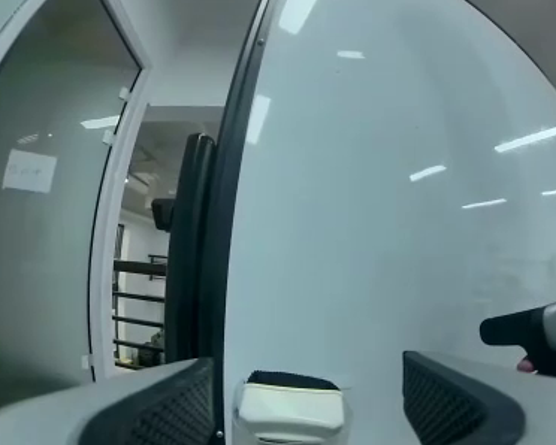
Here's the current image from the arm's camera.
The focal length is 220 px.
**Looking at this photo, what's the depth of pixel 423,326? Tell me briefly.**
From where the picture was taken, pixel 423,326 is about 16.9 centimetres away.

**Give a pixel on the eraser, and its distance along the optical axis in centimeters.**
293,384, 10.5 centimetres

**Which is at a greater distance from the camera, pixel 218,85 or pixel 284,139? Tell me briefly.**
Of pixel 218,85 and pixel 284,139, the one sitting further away is pixel 218,85.

